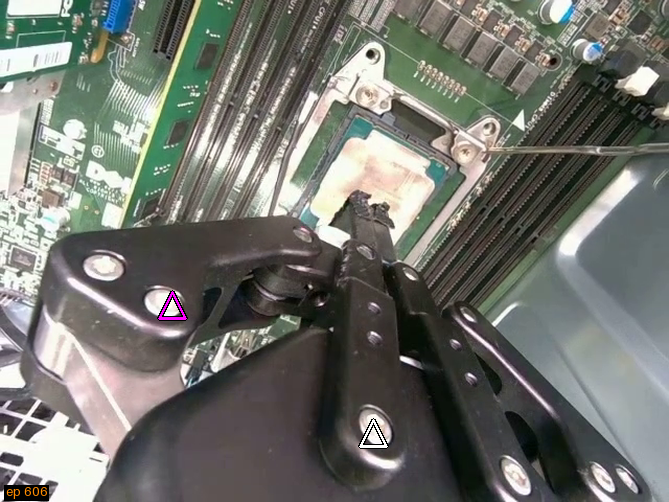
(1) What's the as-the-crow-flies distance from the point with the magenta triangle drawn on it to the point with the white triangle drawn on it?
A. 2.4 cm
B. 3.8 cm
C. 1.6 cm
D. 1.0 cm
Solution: B
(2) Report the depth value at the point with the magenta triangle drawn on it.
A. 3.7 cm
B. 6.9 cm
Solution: B
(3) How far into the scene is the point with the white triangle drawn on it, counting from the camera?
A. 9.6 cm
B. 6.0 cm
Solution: B
